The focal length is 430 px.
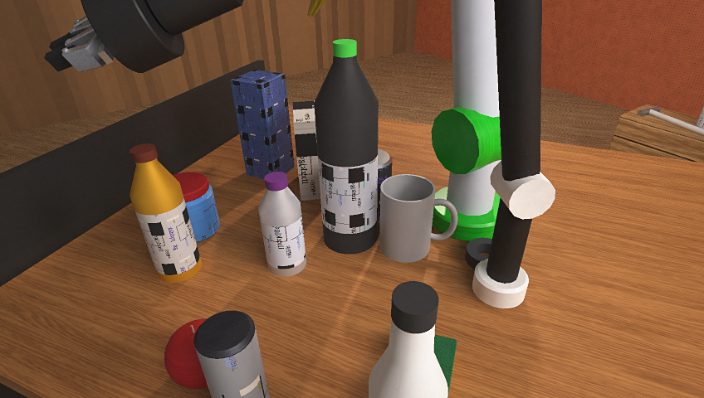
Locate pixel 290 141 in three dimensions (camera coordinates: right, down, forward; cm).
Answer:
(-12.7, -11.9, 88.0)

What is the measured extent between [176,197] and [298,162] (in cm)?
24.3

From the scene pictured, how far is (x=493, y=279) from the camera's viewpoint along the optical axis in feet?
1.85

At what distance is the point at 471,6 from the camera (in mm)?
555

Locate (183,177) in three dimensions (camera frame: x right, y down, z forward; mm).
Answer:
(-274, -36, 697)

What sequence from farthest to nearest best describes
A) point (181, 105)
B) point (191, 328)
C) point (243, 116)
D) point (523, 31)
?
point (181, 105) → point (243, 116) → point (191, 328) → point (523, 31)

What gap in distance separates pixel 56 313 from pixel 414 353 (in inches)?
21.02

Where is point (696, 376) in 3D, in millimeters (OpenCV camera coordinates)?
(386, 199, 479)

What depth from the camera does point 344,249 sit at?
666 mm

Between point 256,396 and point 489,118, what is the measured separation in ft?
1.50

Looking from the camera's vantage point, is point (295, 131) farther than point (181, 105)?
No

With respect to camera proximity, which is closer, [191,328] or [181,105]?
[191,328]

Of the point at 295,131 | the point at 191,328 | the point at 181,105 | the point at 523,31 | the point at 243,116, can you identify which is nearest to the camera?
the point at 523,31

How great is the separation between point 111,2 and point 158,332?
394 mm

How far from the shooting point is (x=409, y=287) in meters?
0.28

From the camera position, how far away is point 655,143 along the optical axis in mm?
1924

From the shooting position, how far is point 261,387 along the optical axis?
40.9 cm

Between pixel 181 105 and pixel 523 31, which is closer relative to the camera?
pixel 523 31

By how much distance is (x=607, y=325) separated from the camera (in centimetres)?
54.1

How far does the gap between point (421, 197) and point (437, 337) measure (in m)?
0.23

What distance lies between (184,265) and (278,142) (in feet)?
1.06

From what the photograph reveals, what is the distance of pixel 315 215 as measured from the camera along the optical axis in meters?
0.76

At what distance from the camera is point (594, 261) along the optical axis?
64.4 cm
